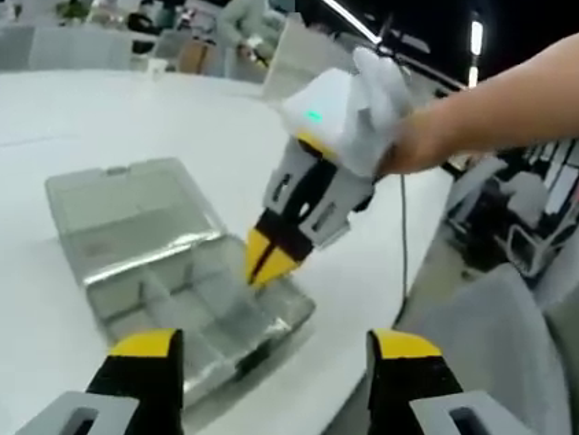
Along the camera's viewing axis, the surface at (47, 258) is 0.215 m out.
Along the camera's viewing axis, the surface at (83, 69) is 0.792 m out.
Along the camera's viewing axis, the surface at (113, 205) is 0.247 m out.
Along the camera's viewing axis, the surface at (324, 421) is 0.207 m out.
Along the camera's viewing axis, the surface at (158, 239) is 0.257 m out.
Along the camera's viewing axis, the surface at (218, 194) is 0.442 m out.
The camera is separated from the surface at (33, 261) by 0.203 m.
